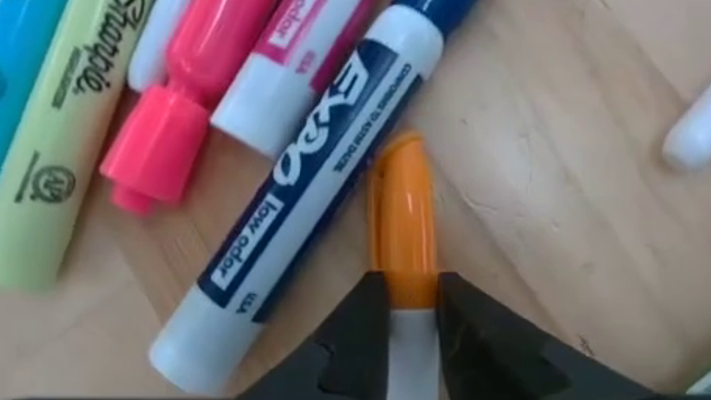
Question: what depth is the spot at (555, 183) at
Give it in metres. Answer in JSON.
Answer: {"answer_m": 0.12}

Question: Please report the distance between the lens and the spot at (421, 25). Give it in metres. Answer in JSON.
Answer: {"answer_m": 0.11}

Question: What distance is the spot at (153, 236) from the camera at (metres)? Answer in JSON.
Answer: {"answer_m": 0.13}

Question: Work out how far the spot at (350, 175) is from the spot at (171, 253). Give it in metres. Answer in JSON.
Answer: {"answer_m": 0.05}

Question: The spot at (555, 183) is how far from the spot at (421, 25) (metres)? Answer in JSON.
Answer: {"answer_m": 0.05}

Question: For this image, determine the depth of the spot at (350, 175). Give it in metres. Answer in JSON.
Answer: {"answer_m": 0.11}

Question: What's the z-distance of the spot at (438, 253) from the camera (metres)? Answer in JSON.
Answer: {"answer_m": 0.12}

